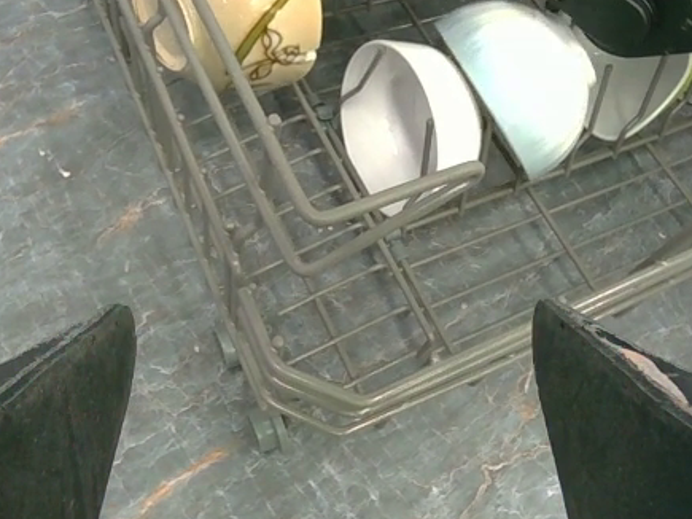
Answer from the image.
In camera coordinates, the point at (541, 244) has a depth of 19.2 in.
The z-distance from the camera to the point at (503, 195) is 19.4 in.
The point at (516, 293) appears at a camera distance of 18.4 in.
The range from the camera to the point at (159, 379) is 16.1 in.
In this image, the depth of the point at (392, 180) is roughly 17.7 in.
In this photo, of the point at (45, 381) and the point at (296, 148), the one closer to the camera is the point at (45, 381).
